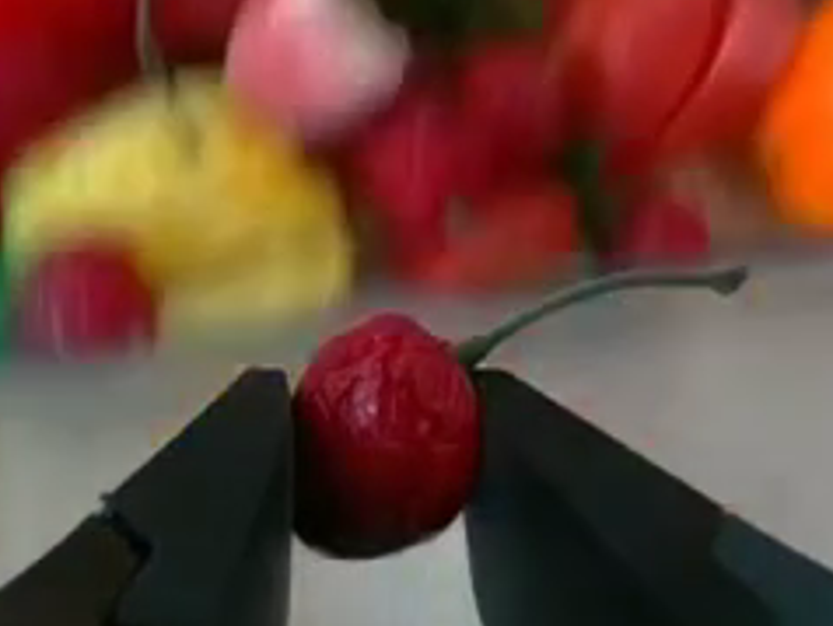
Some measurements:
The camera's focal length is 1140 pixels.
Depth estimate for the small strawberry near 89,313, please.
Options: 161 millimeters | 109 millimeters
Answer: 161 millimeters
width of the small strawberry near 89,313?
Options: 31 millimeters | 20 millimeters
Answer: 20 millimeters
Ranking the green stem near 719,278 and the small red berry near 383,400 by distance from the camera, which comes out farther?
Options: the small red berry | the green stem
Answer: the green stem
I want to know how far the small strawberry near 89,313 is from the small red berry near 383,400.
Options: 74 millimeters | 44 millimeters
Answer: 74 millimeters
